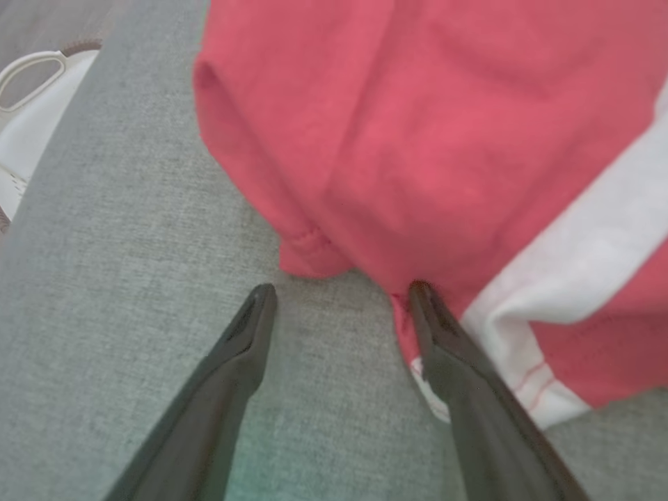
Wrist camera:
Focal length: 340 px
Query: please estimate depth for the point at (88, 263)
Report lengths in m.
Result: The camera is 0.117 meters from the point at (88, 263).
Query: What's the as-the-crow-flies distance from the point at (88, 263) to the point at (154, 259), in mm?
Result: Looks like 25 millimeters.
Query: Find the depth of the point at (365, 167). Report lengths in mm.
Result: It's about 73 millimeters away.
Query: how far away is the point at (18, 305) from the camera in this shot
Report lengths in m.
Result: 0.116 meters, roughly.
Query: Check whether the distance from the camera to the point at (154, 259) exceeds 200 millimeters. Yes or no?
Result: no
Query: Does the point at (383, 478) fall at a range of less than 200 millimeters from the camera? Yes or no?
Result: yes
